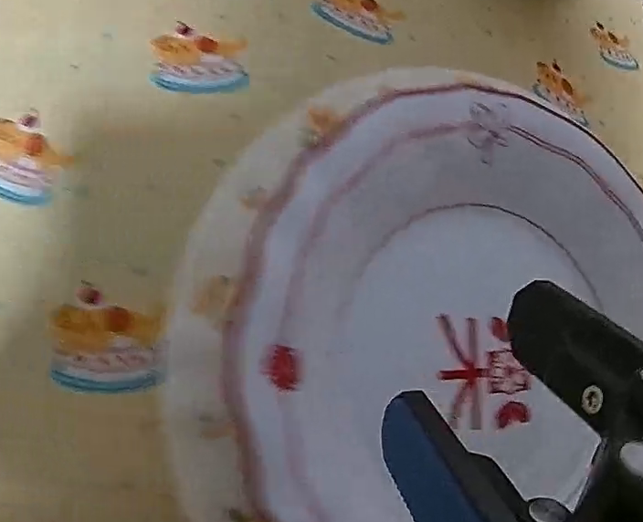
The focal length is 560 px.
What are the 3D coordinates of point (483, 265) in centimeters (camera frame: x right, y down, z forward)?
(5.7, 0.2, 19.1)

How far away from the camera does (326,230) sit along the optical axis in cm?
15.5

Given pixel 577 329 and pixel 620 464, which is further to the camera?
pixel 577 329

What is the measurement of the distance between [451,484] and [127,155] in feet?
0.522

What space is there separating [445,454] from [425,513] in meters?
0.012

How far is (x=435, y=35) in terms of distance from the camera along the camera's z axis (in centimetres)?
25.4

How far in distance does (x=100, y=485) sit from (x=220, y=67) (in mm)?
164

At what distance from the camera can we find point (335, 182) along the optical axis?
0.516ft

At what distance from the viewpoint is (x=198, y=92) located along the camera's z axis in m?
0.209

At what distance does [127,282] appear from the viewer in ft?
0.591

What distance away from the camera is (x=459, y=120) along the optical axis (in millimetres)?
178

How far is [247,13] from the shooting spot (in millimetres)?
227

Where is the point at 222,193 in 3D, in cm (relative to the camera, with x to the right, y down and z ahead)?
(-2.8, -1.9, 15.7)

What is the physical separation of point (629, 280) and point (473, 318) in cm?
7.0

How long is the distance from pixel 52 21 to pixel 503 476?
0.747ft

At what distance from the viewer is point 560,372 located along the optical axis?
102 mm

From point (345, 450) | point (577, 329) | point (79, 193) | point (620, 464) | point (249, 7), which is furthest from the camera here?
point (249, 7)

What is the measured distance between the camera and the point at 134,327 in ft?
0.580

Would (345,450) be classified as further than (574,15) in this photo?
No

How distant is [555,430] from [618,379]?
0.107 meters

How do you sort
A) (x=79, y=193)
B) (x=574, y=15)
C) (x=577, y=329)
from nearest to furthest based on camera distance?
(x=577, y=329) → (x=79, y=193) → (x=574, y=15)

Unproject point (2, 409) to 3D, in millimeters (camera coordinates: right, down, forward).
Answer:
(-101, 50, 156)

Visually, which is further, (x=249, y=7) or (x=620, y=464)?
(x=249, y=7)
